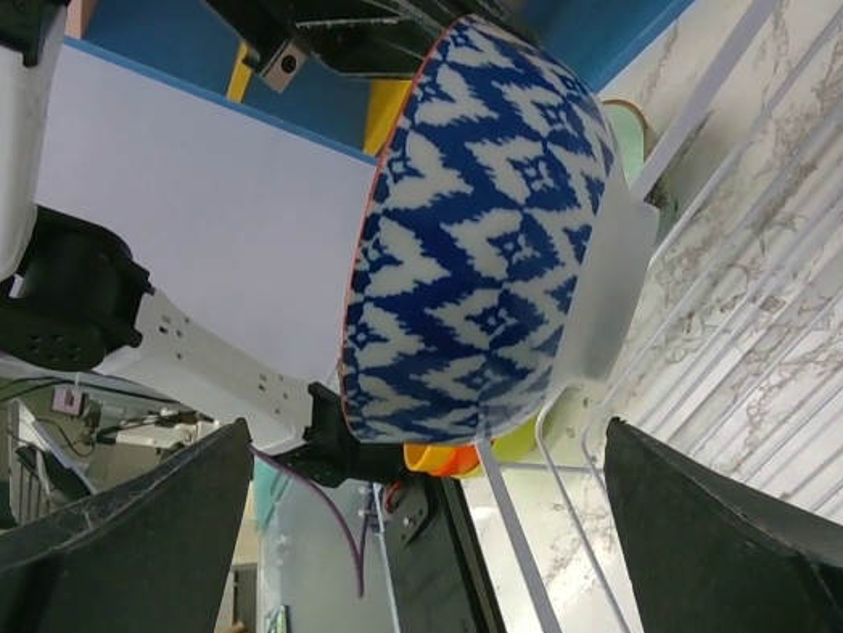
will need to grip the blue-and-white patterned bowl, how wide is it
4.6cm.
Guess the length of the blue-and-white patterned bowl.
9.3cm.
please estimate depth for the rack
32.3cm.
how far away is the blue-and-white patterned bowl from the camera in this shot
12.3cm.
